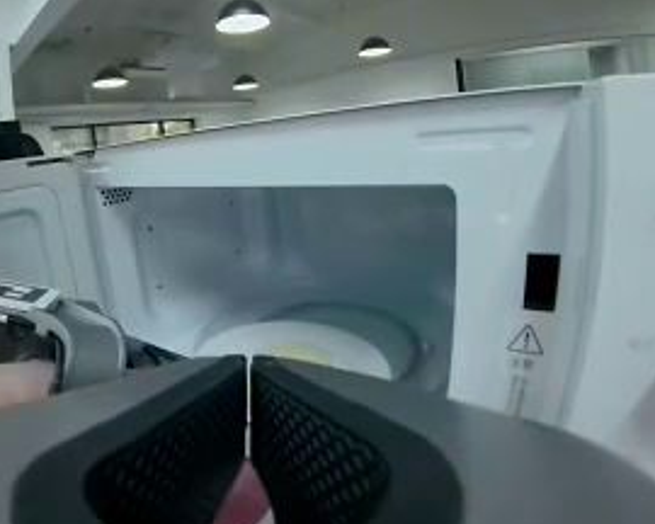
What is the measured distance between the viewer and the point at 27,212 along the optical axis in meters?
0.227

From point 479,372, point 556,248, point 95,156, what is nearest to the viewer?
point 556,248

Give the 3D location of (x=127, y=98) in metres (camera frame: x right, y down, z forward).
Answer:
(-3.324, -2.689, 5.105)

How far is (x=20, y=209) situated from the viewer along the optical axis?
221 mm

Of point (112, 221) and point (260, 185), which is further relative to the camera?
point (112, 221)

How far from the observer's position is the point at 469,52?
5221 mm

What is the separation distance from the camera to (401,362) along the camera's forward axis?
315mm

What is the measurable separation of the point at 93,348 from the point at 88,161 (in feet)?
0.651

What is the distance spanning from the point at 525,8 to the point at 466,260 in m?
6.417

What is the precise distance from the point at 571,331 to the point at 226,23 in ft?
11.602

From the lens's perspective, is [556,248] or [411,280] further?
[411,280]

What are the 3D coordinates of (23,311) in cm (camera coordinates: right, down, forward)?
(-12.8, 2.8, 12.7)

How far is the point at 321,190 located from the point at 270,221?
85 millimetres

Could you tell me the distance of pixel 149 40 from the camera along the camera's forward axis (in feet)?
16.120

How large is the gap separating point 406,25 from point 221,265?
643.0 cm

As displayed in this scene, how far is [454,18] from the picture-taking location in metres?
4.965

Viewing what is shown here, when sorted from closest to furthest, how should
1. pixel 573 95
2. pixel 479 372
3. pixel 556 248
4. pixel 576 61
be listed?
1. pixel 573 95
2. pixel 556 248
3. pixel 479 372
4. pixel 576 61

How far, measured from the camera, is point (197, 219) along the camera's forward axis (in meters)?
0.404

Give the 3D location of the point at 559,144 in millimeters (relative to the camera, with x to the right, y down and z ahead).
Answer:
(80, -36, 114)

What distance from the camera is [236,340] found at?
0.359m

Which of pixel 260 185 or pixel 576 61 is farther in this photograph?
pixel 576 61

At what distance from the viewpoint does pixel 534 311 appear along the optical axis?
140 millimetres

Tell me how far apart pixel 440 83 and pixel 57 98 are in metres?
6.224
